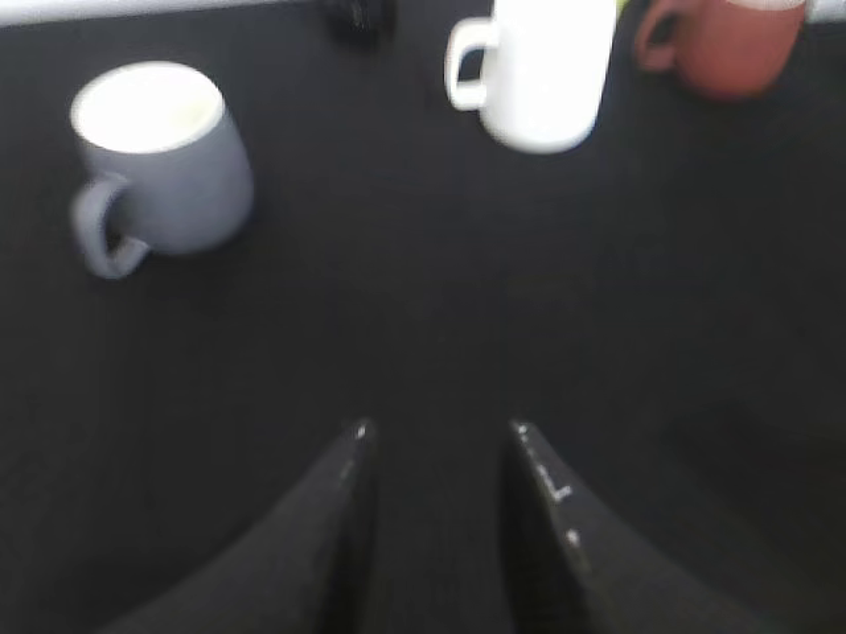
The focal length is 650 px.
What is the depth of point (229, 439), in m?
0.31
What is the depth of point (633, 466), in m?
0.30
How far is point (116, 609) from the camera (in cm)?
26.0
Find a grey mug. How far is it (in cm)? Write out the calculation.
Location: (159, 165)
Endpoints: (91, 181), (239, 134)
Size in pixels = √((239 - 91)² + (181 - 134)²) = 155 px
Physical size ≈ 8.2 cm
Distance from the camera = focal length × physical size / size in pixels = 650 × 8.2 / 155 = 34.4 cm
